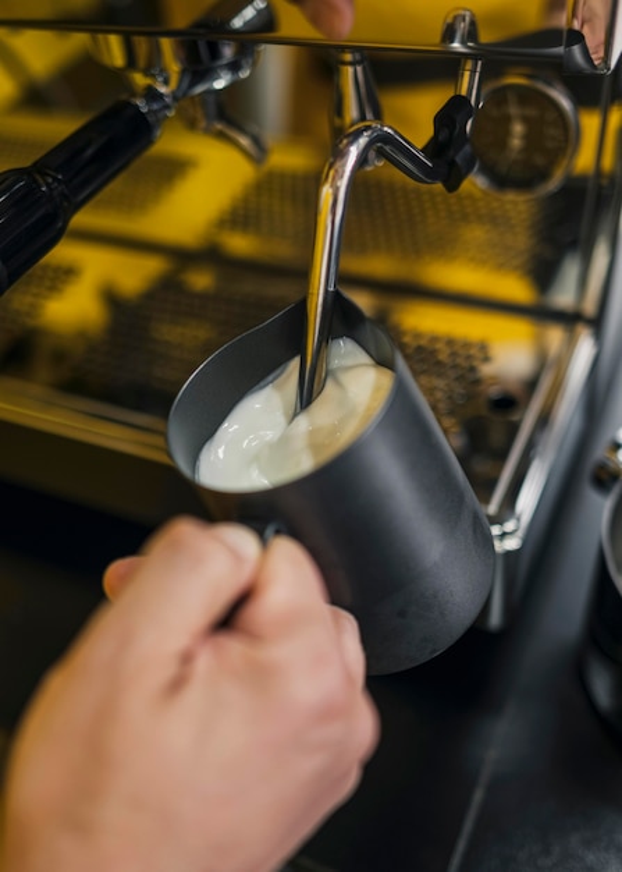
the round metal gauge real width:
2.4 inches
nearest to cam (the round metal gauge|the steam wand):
the steam wand
